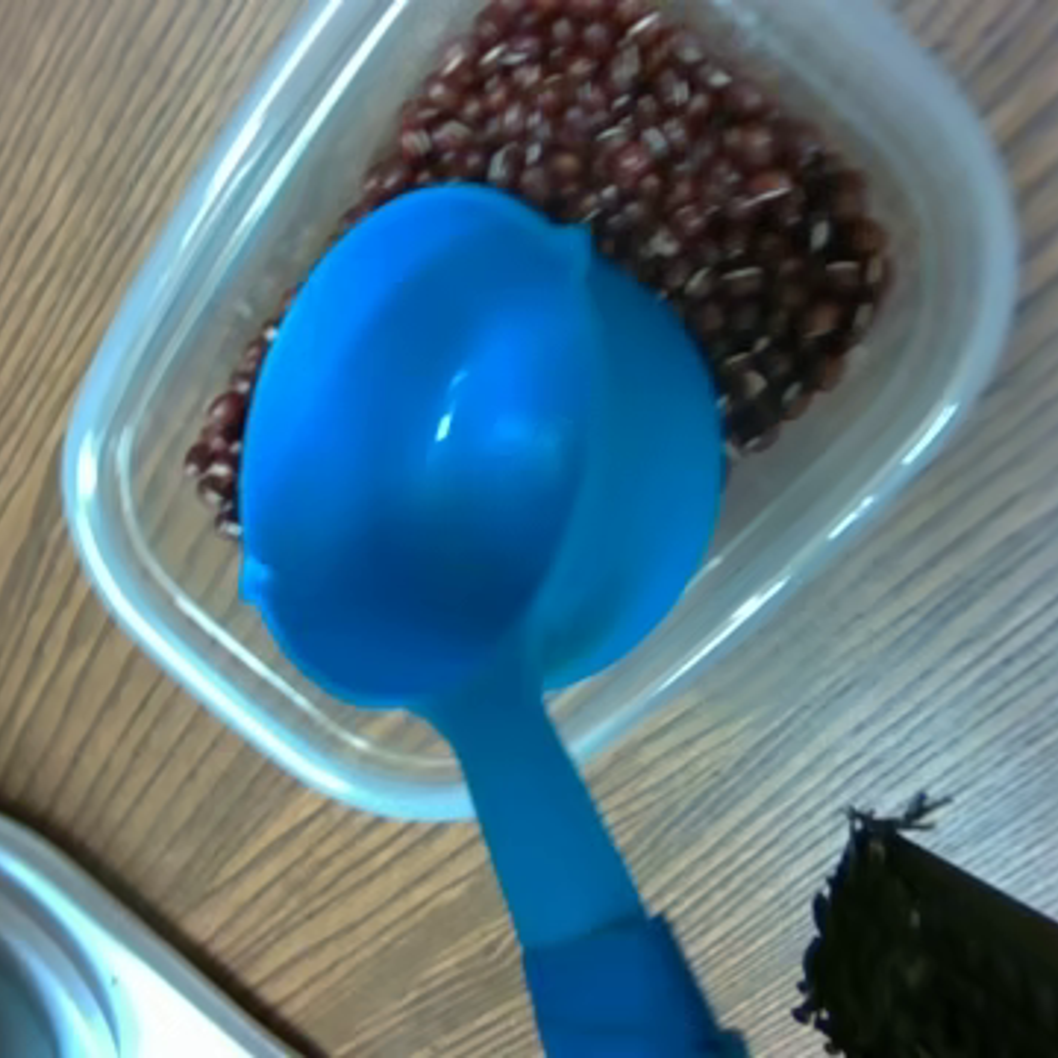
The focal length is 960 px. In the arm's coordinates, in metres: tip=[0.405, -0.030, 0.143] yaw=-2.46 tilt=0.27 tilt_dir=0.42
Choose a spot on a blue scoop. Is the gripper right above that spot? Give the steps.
Blue scoop: pixel (483, 468)
Going straight down, the gripper lands at: (524, 539)
Gap right in the image: about -0.009 m
Gap up in the image: about 0.011 m
Image right, in the arm's axes = (cos(yaw), sin(yaw)) = (cos(-2.46), sin(-2.46)) = (-0.777, -0.630)
Image up, in the arm's axes = (-sin(yaw), cos(yaw)) = (0.630, -0.777)
Move = gap right * image right + gap up * image up = -0.009 * (-0.777, -0.630) + 0.011 * (0.630, -0.777) = (0.014, -0.003) m
Goal = tip + move = (0.405, -0.030) + (0.014, -0.003) = (0.419, -0.033) m
Distance to move = sqrt(0.014^2 + (-0.003)^2) = 0.014 m
Lined up (within 0.02 m)? 0.014 < 0.02, so yes
